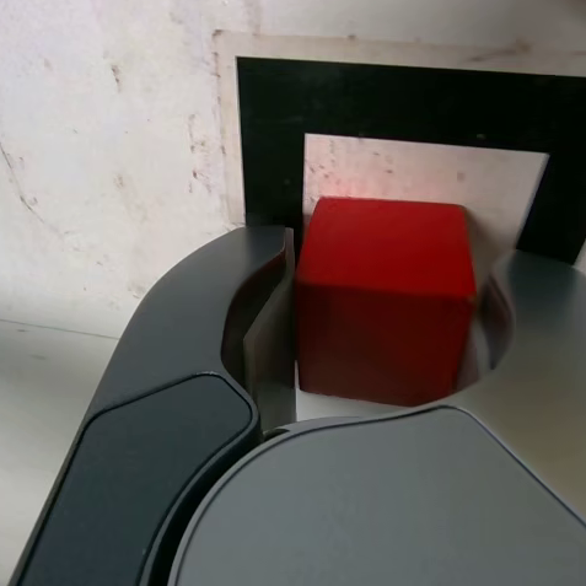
[request] Would the red cube make it through a 3 inches-wide passage?
[reply] Yes.
